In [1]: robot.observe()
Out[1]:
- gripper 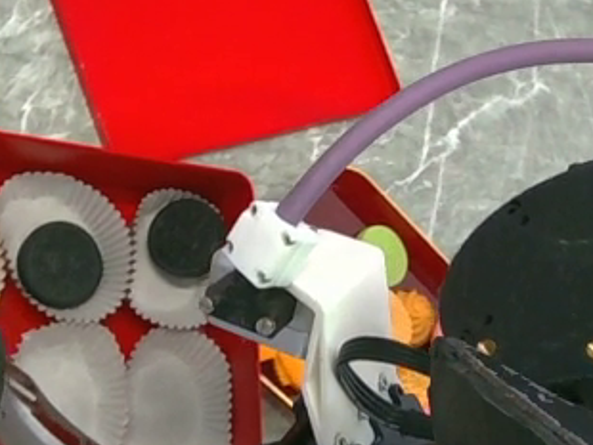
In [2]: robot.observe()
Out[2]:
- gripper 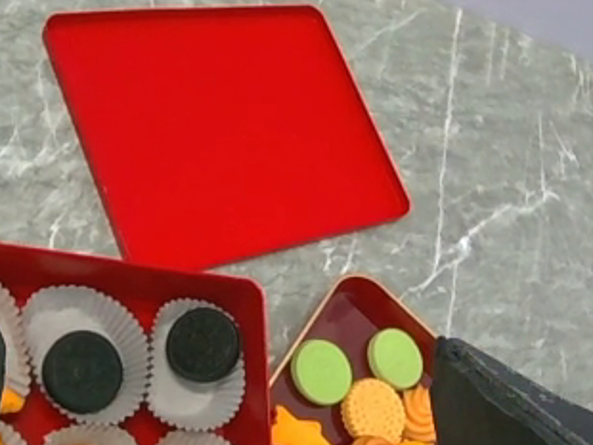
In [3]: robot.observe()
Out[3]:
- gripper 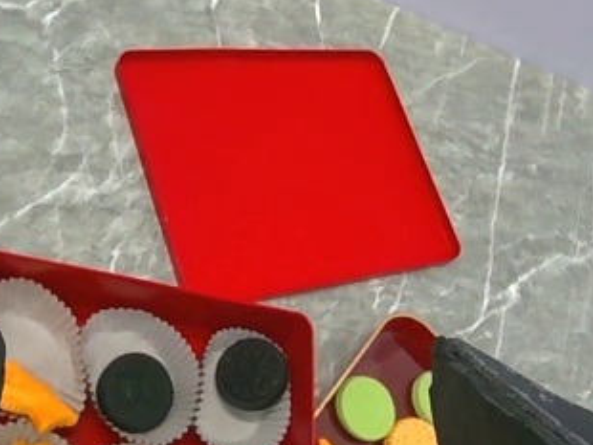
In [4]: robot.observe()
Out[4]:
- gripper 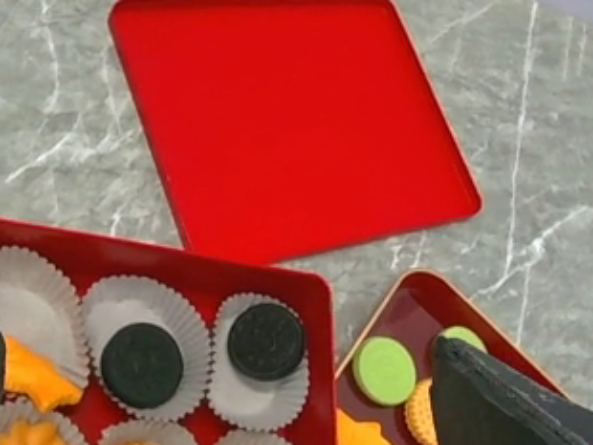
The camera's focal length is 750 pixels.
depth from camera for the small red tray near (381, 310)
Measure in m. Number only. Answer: 0.489
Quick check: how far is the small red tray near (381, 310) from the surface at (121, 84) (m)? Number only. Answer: 0.224
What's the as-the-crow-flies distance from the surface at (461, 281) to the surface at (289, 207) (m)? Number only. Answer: 0.145
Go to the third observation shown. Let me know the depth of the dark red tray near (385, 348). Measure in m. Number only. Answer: 0.544
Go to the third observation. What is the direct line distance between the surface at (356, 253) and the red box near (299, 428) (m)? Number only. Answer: 0.170
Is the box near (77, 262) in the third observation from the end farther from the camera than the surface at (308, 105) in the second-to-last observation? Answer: no
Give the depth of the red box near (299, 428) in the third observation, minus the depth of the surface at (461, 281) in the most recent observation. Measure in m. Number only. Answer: -0.114
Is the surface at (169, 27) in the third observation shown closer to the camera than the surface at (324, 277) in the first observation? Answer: no
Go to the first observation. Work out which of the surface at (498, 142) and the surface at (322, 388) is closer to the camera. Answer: surface at (322, 388)
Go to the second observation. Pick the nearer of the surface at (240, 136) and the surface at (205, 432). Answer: surface at (205, 432)
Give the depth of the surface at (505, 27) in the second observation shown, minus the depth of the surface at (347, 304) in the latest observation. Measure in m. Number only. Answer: 0.303
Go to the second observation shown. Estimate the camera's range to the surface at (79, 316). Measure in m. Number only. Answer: 0.424
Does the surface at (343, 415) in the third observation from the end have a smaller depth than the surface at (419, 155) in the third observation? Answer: yes
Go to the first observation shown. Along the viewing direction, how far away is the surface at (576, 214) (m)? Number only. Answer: 0.152
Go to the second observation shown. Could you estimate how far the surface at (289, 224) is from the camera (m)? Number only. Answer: 0.549
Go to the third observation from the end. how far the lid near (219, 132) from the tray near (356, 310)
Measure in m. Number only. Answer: 0.164
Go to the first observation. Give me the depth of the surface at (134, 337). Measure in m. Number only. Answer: 0.409
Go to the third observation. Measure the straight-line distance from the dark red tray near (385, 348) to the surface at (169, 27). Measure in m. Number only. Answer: 0.293
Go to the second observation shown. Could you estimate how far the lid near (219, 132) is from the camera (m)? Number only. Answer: 0.550
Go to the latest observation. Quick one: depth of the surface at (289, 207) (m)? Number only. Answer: 0.510
